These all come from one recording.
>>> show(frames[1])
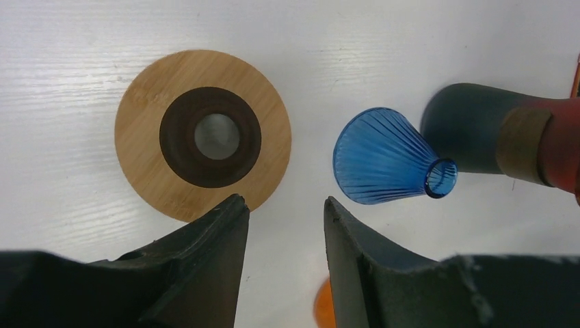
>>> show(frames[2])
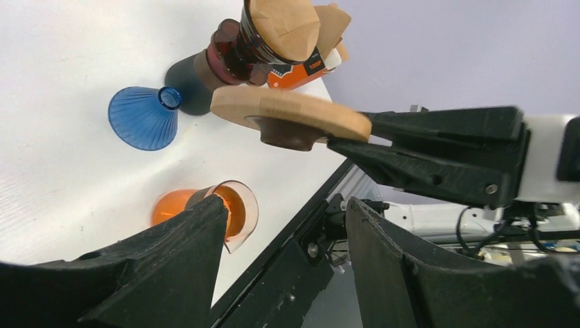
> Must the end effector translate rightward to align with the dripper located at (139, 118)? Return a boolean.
False
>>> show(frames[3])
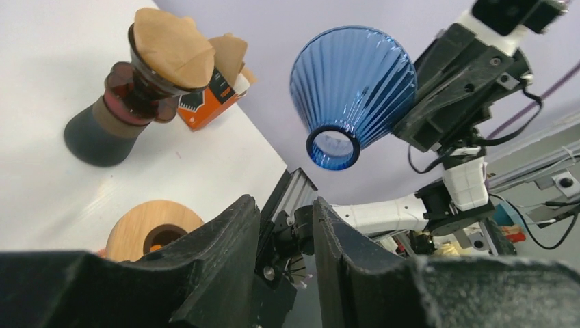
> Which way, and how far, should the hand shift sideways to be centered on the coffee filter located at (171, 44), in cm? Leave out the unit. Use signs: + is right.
-14.4
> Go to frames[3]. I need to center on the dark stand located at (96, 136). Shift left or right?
left
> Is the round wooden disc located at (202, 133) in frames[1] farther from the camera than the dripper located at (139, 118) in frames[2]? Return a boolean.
False
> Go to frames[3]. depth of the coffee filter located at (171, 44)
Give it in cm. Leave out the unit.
35.0
